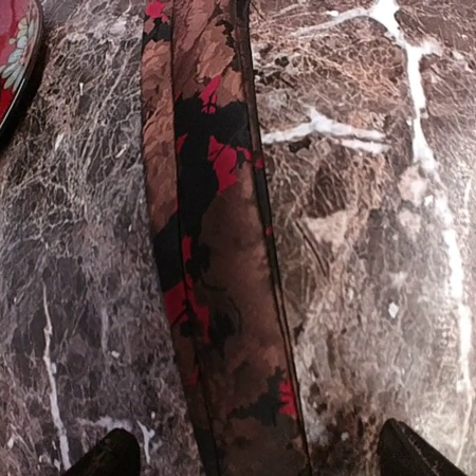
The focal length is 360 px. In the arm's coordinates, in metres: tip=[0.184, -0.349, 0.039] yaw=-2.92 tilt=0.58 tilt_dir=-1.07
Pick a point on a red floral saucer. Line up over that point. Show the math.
Red floral saucer: pixel (10, 21)
Spot straight below the gripper: (267, 431)
Error right in the picture ≈ -0.162 m
Error up in the picture ≈ 0.217 m
Picture right, in the arm's axes = (cos(yaw), sin(yaw)) = (cos(-2.92), sin(-2.92)) = (-0.976, -0.220)
Picture up, in the arm's axes = (-sin(yaw), cos(yaw)) = (0.220, -0.976)
Move = error right × picture right + error up × picture up = -0.162 × (-0.976, -0.220) + 0.217 × (0.220, -0.976) = (0.206, -0.176) m
New position = tip + move = (0.184, -0.349) + (0.206, -0.176) = (0.390, -0.525) m
Distance to move = √(0.206² + (-0.176)²) = 0.271 m
Already lined up (within 0.02 m)? 0.271 ≥ 0.02, so no
